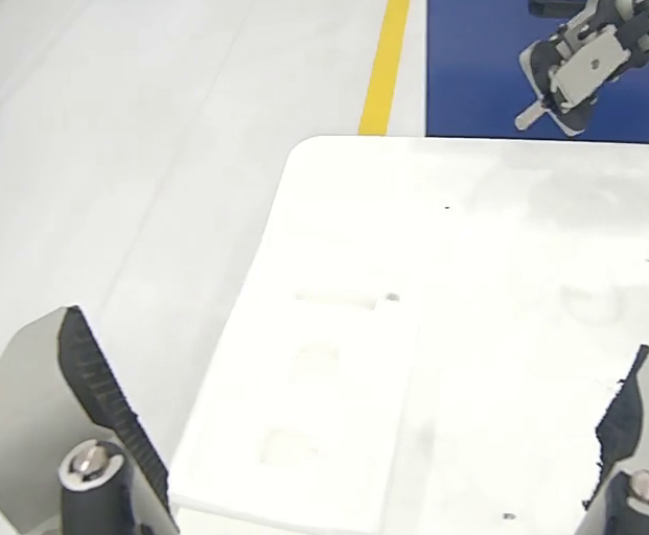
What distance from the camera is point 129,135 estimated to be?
192.5cm

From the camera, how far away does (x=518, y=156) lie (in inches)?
27.83

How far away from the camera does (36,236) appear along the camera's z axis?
1660mm

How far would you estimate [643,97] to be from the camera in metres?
0.70

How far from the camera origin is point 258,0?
243.3 centimetres

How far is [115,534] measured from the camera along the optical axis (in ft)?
0.24

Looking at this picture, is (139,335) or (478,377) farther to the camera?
(139,335)

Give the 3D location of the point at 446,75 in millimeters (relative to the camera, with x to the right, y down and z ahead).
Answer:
(184, -287, 765)

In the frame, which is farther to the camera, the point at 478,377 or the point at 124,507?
the point at 478,377

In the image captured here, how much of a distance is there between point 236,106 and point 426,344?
1619 millimetres

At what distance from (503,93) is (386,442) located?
56.9 cm

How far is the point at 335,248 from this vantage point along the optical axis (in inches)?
25.41

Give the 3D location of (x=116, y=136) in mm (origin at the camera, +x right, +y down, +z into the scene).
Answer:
(-748, -470, 1934)

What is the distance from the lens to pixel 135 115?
6.565 ft

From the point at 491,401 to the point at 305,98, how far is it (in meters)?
1.63

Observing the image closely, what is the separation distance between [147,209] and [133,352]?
1.722 ft

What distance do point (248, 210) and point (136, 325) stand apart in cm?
47.7

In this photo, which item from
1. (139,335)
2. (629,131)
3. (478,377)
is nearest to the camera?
(478,377)

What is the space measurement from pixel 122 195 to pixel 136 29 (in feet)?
3.63

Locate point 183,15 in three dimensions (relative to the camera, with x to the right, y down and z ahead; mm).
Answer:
(-637, -1145, 2451)

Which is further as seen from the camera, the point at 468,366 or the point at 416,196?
the point at 416,196

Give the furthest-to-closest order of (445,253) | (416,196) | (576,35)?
(416,196), (445,253), (576,35)

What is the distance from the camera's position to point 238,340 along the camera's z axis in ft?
1.77
